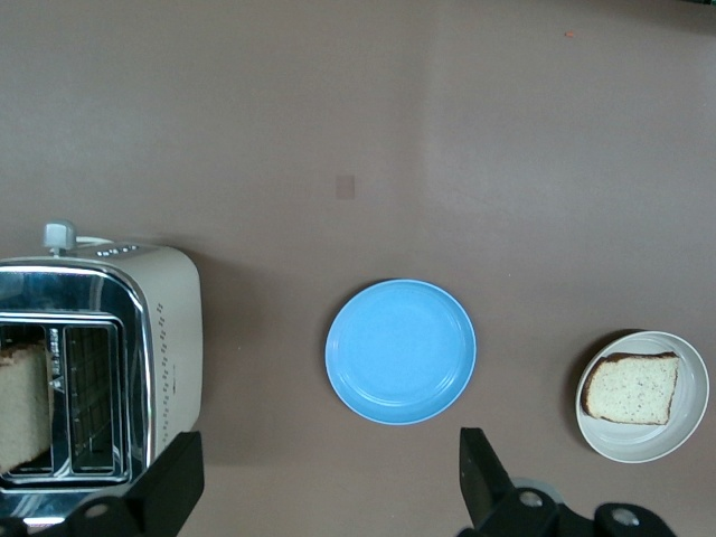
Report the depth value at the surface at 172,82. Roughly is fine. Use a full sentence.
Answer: The surface at 172,82 has a depth from the camera of 0.51 m.
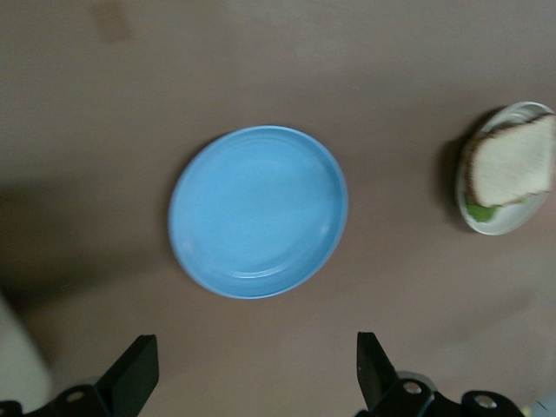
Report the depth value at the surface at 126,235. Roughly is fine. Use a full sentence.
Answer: The surface at 126,235 has a depth from the camera of 0.34 m.
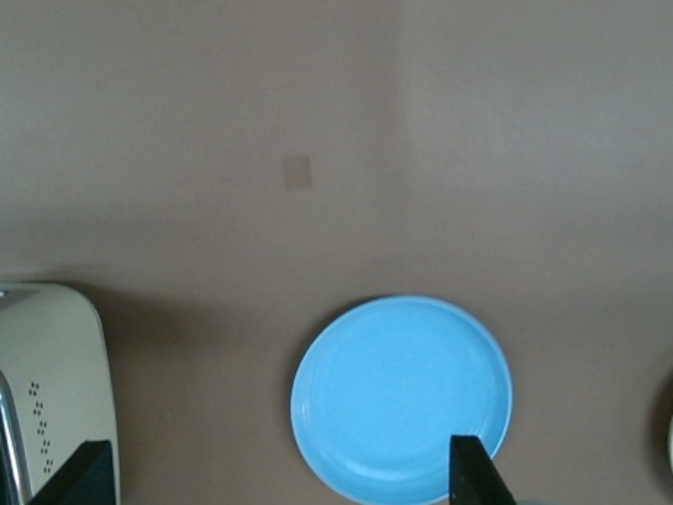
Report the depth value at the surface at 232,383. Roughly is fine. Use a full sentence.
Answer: The surface at 232,383 has a depth from the camera of 0.52 m.
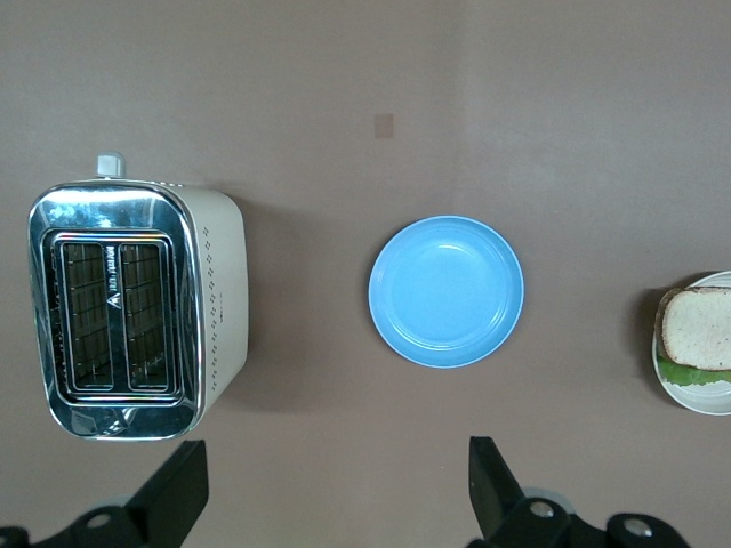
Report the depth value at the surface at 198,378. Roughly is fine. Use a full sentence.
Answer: The surface at 198,378 has a depth from the camera of 0.42 m.
